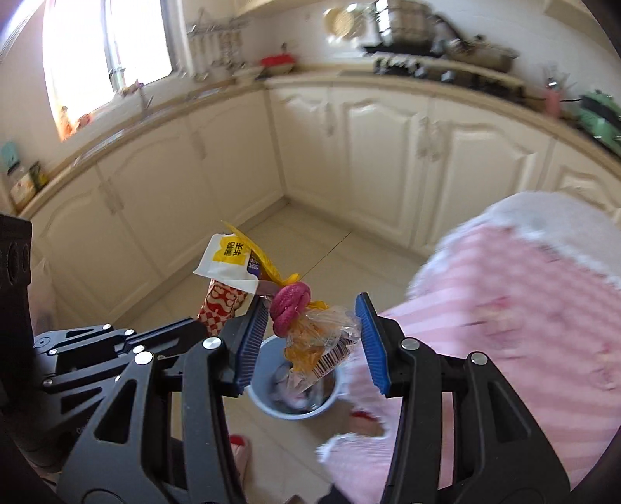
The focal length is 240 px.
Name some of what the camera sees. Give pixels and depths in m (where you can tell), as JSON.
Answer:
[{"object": "pink checked tablecloth", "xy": [505, 310], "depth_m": 0.130}, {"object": "pink knot", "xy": [289, 306], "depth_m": 0.102}, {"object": "red slipper", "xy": [241, 450]}, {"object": "barcode", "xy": [332, 358], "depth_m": 0.099}, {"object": "yellow-and-white packet", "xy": [231, 256], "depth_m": 0.115}, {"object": "pale blue bin", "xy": [272, 407]}]

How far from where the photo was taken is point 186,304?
1.010 meters

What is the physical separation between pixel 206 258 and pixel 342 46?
5.185 feet

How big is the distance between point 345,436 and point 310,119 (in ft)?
3.610

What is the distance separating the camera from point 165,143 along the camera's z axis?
779mm

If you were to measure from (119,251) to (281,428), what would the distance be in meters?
0.940

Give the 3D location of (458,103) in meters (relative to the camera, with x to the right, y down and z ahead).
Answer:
(0.430, -0.399, 0.524)

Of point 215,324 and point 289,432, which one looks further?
point 289,432

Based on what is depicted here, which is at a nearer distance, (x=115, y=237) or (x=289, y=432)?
(x=289, y=432)

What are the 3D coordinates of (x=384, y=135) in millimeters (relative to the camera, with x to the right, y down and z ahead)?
(259, -372, 779)

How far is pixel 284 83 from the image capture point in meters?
0.921

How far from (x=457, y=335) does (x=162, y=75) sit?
1.821 meters

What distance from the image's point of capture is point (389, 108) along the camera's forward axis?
0.699 m

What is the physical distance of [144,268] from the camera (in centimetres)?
91.5

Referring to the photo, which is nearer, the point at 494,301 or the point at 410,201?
the point at 494,301

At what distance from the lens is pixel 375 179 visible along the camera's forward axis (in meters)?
0.929

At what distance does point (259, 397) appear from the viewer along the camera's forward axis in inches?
19.46

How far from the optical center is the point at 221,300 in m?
0.138
